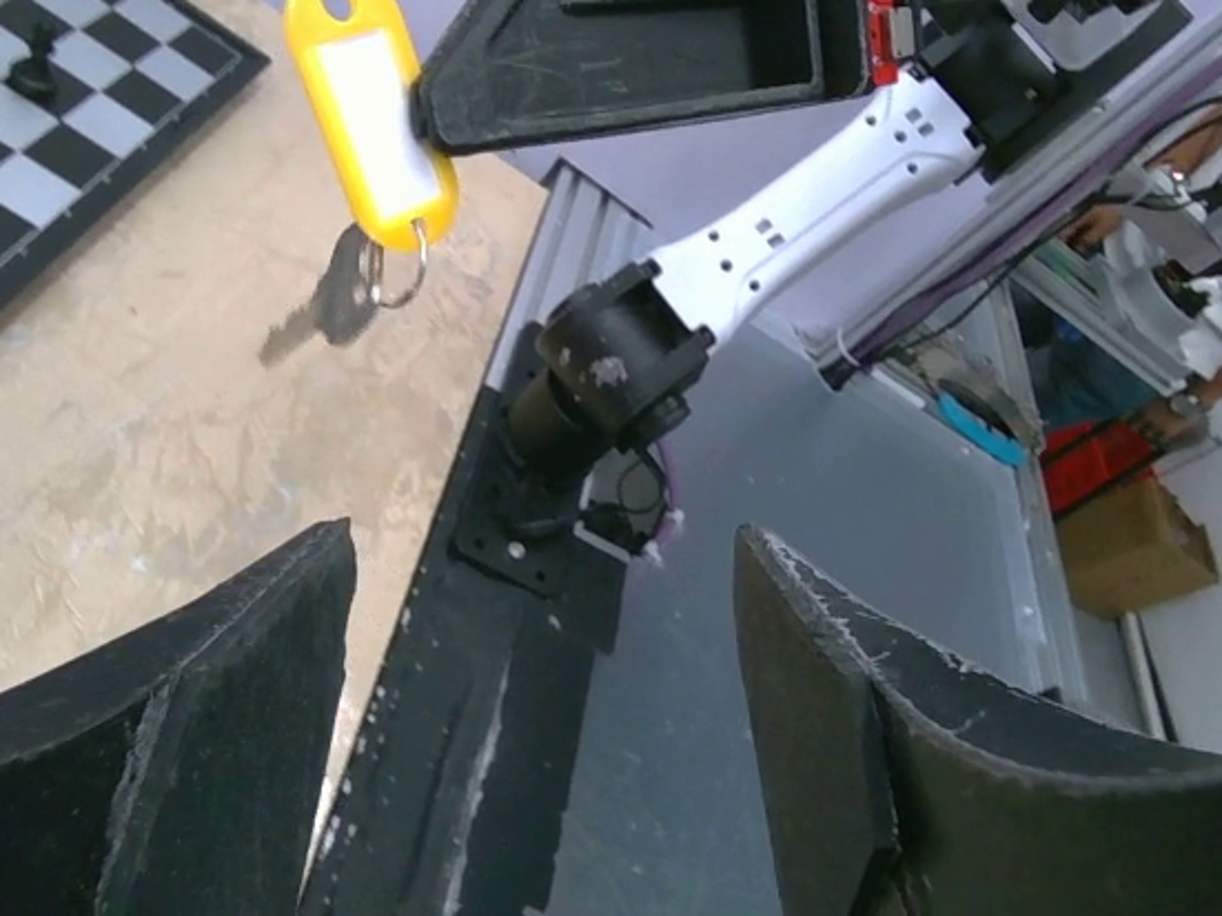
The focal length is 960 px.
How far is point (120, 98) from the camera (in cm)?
54.9
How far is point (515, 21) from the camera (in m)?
0.168
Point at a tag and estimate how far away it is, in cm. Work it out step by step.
Location: (367, 100)
Opposite edges: (320, 128), (409, 94)
Apparent size = √((409 - 320)² + (128 - 94)²) = 95 px
Physical size ≈ 1.7 cm
Distance from the camera = focal length · physical size / apparent size = 960 · 1.7 / 95 = 17.2 cm
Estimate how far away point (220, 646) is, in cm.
9.4
